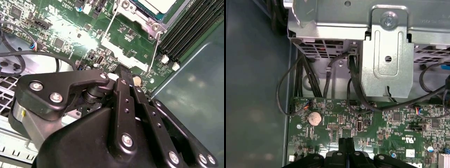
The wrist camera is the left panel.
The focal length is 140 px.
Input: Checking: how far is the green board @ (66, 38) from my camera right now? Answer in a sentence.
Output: Relative to the camera, the green board @ (66, 38) sits at a depth of 18.5 cm.
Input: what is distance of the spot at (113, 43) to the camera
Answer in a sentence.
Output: By my estimate, the spot at (113, 43) is 18.9 cm from the camera.
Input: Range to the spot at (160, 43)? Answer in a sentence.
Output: The distance from the camera to the spot at (160, 43) is 18.8 cm.
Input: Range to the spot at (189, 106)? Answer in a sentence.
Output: Along the camera's viewing axis, the spot at (189, 106) is 19.7 cm out.
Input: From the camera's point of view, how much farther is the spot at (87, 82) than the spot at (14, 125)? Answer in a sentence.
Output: The extra depth of the spot at (87, 82) over the spot at (14, 125) is 2.0 cm.
